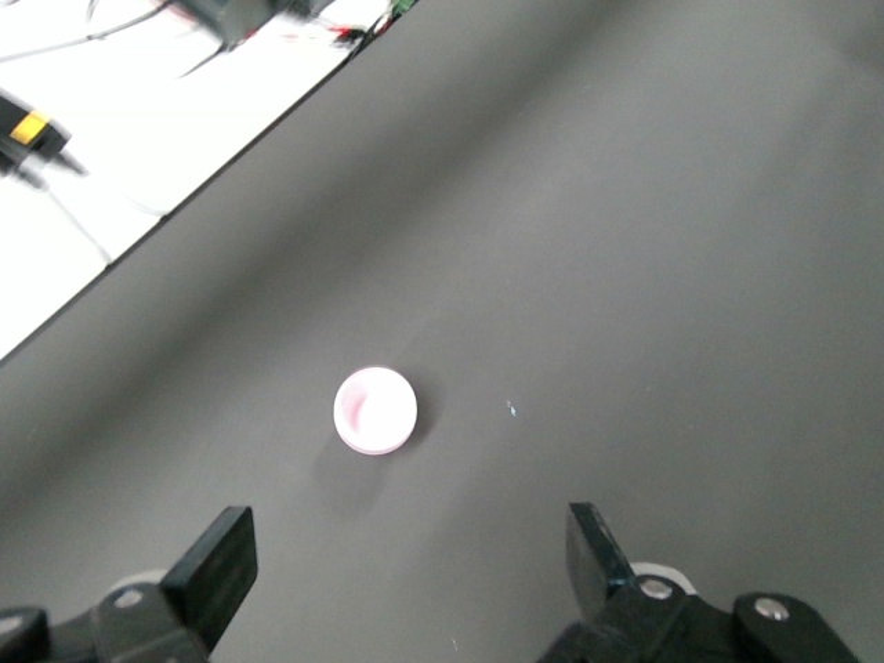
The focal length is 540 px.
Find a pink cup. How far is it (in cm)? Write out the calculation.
Location: (376, 410)
Opposite edges: (375, 366), (375, 455)
Span in pixels = 455 - 366 = 89 px
Physical span ≈ 8.1 cm
Depth = focal length · physical span / span in pixels = 540 · 8.1 / 89 = 49.1 cm
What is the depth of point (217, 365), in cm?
56.3
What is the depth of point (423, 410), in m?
0.58
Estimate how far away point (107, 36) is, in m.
0.65
